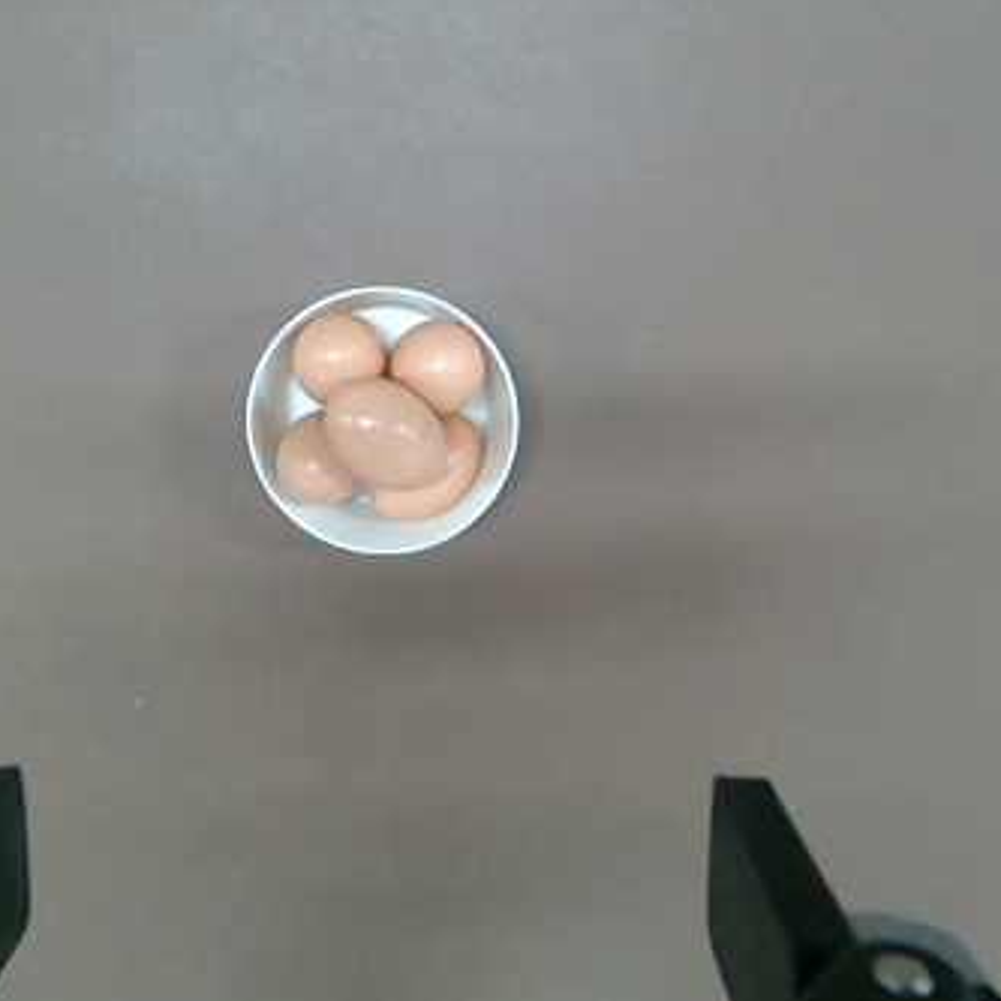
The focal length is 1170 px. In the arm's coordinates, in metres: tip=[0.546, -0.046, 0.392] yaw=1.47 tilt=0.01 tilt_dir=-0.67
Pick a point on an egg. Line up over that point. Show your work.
Egg: pixel (383, 431)
Where the gripper would land: (424, 426)
Error right in the picture ≈ -0.017 m
Error up in the picture ≈ -0.001 m
Picture right, in the arm's axes = (cos(yaw), sin(yaw)) = (cos(1.47), sin(1.47)) = (0.101, 0.995)
Picture up, in the arm's axes = (-sin(yaw), cos(yaw)) = (-0.995, 0.101)
Move = error right · picture right + error up · picture up = -0.017 · (0.101, 0.995) + (-0.001) · (-0.995, 0.101) = (-0.001, -0.017) m
Target = tip + move = (0.546, -0.046) + (-0.001, -0.017) = (0.545, -0.063) m
Distance to move = √((-0.001)² + (-0.017)²) = 0.017 m
Already lined up (within 0.02 m)? 0.017 < 0.02, so yes
